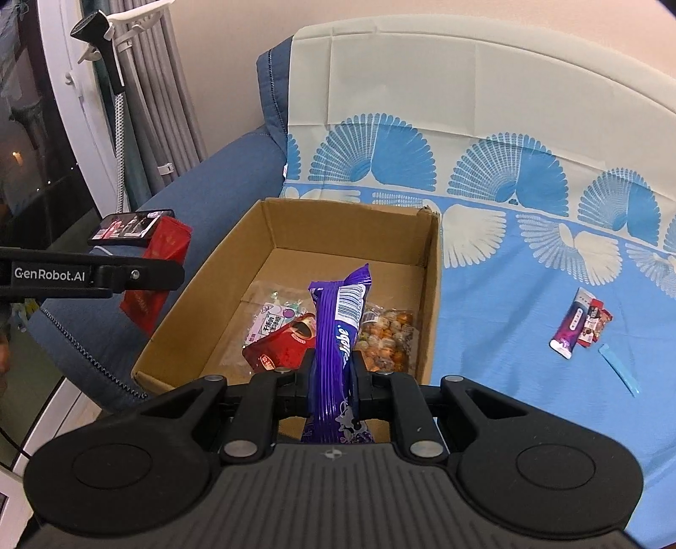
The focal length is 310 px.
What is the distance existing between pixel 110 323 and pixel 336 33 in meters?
0.698

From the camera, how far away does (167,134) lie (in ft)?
2.788

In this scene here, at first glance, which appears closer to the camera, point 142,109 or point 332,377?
point 332,377

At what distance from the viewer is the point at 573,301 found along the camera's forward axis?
16.54 inches

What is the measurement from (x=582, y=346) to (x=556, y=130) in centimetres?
43.0

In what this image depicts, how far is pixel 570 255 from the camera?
48.7cm

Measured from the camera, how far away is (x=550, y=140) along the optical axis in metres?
0.487

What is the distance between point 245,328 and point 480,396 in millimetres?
391

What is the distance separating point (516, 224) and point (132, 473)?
2.162 ft

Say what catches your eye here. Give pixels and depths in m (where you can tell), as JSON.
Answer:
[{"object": "clear candy bag", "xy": [275, 313]}, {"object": "box", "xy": [351, 228], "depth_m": 0.490}, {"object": "long purple snack packet", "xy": [338, 338], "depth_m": 0.136}, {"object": "red packet", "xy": [283, 346], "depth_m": 0.384}]

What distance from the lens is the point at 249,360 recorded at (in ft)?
1.261

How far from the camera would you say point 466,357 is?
396 millimetres

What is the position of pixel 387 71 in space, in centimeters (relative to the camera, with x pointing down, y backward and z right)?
(-43.8, -54.1, 10.9)

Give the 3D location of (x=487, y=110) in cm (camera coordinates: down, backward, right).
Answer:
(-34.5, -51.1, 30.6)

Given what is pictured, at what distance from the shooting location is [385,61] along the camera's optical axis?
20.98 inches

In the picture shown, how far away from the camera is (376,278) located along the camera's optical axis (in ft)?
1.600

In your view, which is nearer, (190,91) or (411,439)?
(411,439)

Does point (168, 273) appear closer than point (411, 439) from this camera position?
No
